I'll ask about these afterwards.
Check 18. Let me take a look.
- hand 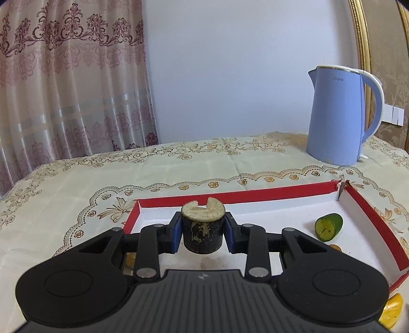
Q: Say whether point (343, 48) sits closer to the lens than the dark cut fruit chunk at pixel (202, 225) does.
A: no
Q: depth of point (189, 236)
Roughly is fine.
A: 12 cm
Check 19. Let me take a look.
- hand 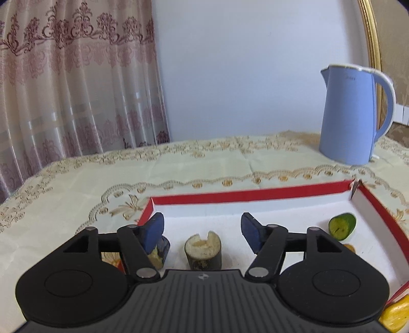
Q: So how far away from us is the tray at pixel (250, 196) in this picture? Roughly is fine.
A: 25 cm
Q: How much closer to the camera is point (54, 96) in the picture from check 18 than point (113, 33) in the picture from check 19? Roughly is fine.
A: 17 cm
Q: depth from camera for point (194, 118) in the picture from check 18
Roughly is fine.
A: 115 cm
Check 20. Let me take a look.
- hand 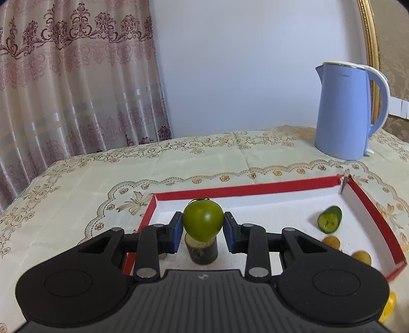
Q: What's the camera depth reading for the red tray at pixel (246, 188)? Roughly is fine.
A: 27 cm
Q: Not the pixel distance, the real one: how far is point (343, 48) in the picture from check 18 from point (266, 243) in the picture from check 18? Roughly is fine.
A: 107 cm
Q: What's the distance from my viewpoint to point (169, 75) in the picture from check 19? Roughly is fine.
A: 111 cm
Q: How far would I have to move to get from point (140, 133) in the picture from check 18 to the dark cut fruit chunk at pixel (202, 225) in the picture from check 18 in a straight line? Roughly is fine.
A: 121 cm
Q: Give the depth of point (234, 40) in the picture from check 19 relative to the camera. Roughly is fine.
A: 86 cm
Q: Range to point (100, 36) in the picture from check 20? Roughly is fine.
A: 70 cm
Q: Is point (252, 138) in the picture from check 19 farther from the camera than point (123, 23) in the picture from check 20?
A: no
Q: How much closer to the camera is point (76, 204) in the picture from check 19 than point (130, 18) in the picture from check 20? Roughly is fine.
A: 52 cm
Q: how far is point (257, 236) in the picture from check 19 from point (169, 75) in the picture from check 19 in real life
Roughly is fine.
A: 122 cm
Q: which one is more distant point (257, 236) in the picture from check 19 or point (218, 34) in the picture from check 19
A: point (218, 34) in the picture from check 19
